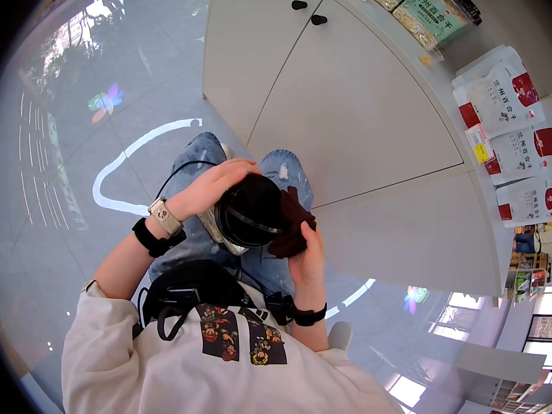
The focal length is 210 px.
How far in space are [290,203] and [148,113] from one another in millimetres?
993

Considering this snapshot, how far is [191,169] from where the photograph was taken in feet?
1.507

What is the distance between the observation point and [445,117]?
0.248 metres

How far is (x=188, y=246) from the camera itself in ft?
1.328

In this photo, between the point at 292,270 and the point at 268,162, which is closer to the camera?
the point at 292,270

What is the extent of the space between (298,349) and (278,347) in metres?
0.030

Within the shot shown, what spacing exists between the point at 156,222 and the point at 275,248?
0.595 feet

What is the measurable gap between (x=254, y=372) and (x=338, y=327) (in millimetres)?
263

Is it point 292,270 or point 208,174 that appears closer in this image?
point 208,174

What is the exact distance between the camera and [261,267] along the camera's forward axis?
438mm

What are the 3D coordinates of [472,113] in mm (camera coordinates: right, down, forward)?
(372, -188, 243)

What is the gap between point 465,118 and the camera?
26.0 centimetres

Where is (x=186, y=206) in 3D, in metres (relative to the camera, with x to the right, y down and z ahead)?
(-0.121, -0.001, 0.270)

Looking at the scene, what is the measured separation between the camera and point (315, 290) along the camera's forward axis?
1.051 ft

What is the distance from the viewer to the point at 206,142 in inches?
19.66

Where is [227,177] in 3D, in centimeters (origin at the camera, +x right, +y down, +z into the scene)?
(-6.4, -3.9, 27.2)

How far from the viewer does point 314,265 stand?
0.311 meters

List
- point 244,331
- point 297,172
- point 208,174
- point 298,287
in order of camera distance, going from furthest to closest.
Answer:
point 297,172, point 298,287, point 208,174, point 244,331

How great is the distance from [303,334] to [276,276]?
0.450 ft

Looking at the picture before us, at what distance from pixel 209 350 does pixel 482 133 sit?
1.750 feet

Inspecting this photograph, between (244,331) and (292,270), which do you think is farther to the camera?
(292,270)

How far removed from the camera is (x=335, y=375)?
0.216 m

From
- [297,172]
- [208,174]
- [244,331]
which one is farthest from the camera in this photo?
[297,172]
